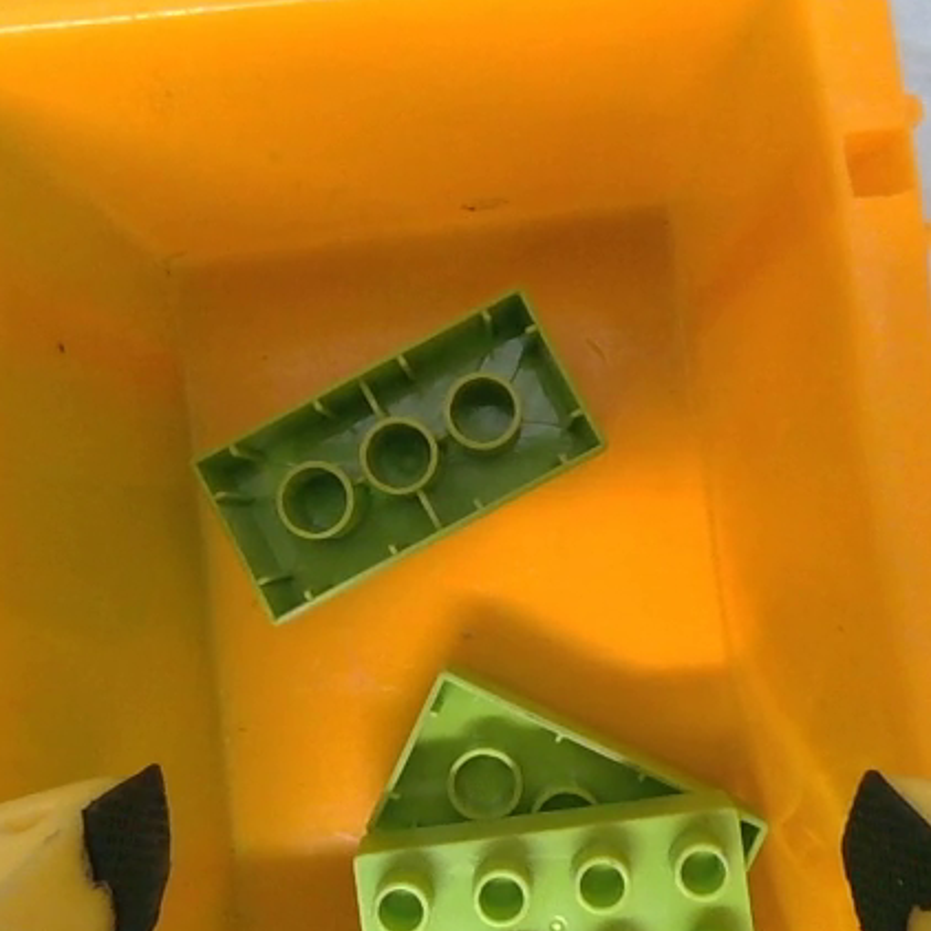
the green brick @ [462, 422] lateral displacement relative to the gripper ... 0.7 cm to the left
Gripper-view vertical move to the green brick @ [462, 422] ... Up
forward gap from fingertips along the tool axis to the green brick @ [462, 422] ... 8.1 cm
